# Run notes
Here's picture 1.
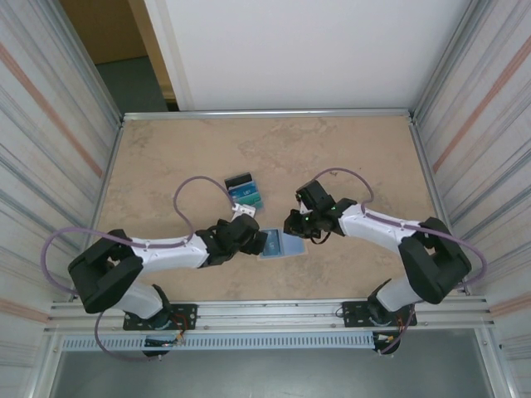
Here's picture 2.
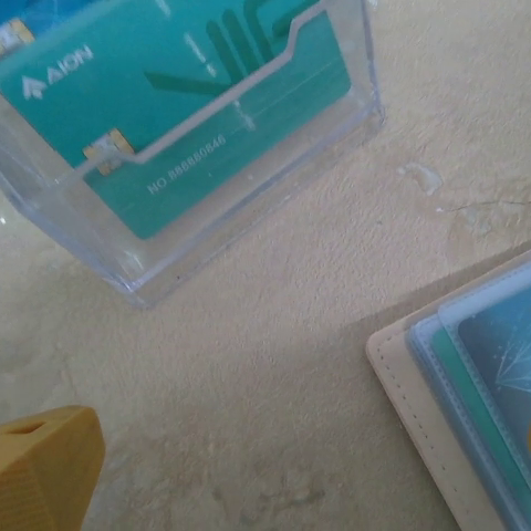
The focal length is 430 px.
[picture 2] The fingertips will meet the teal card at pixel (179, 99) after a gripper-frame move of 1.4 in to the left, 2.4 in up and 2.2 in forward.
